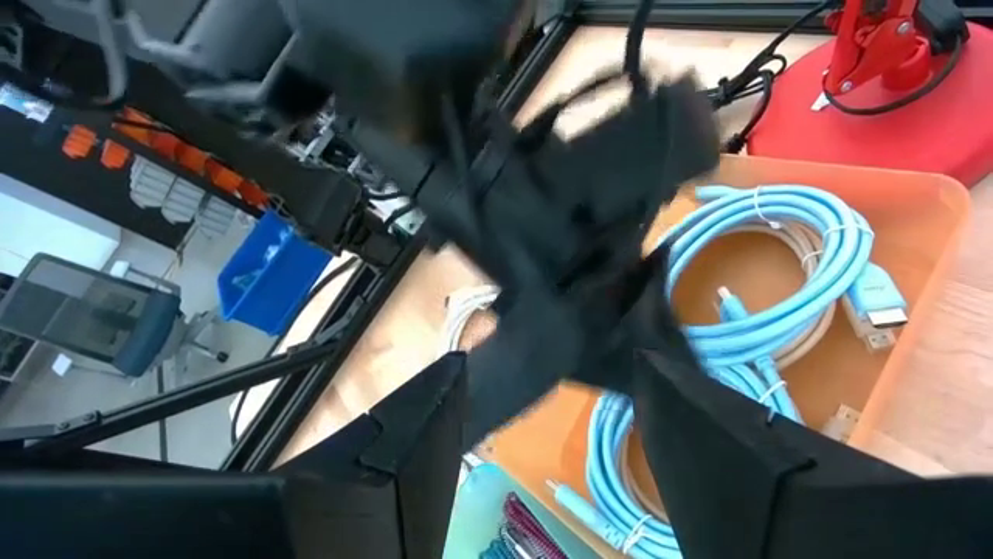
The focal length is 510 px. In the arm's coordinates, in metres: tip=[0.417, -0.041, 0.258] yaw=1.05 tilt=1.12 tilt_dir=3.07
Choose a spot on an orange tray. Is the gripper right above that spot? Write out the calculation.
Orange tray: at (911, 204)
Where the gripper would land: (836, 520)
Offset right in the picture ≈ 0.093 m
Offset up in the picture ≈ 0.144 m
Picture right, in the arm's axes = (cos(yaw), sin(yaw)) = (cos(1.05), sin(1.05)) = (0.498, 0.867)
Picture up, in the arm's axes = (-sin(yaw), cos(yaw)) = (-0.867, 0.498)
Move = offset right × picture right + offset up × picture up = 0.093 × (0.498, 0.867) + 0.144 × (-0.867, 0.498) = (-0.079, 0.152) m
Target = tip + move = (0.417, -0.041) + (-0.079, 0.152) = (0.338, 0.111) m
Distance to move = √((-0.079)² + 0.152²) = 0.171 m
Lined up (within 0.02 m)? 0.171 ≥ 0.02, so no
